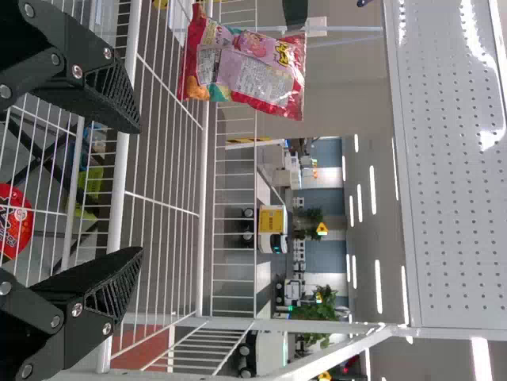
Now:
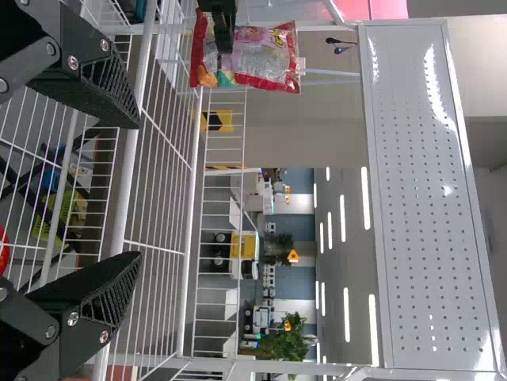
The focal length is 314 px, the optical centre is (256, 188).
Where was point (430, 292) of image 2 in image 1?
[463, 248]
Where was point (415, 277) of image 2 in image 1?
[446, 233]
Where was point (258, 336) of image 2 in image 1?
[290, 308]
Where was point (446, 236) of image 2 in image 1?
[482, 187]
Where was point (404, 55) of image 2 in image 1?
out of view
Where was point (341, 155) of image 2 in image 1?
[369, 121]
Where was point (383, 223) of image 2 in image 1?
[410, 175]
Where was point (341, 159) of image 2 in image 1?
[369, 125]
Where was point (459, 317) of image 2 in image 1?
[496, 274]
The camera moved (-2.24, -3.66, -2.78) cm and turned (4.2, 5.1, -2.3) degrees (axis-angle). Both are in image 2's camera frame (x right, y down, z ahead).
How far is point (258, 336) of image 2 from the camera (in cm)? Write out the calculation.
Match in image 1: (290, 308)
Lens distortion: small
Without the rotation = (290, 308) rotated by (-4.2, -5.1, 2.3) degrees = (257, 335)
Disparity in x = 257 - 258 = -1 px, too small to triangulate
Depth ~ 801.3 cm
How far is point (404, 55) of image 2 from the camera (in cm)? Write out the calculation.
Match in image 1: out of view, so can't triangulate
Depth ~ 65.3 cm
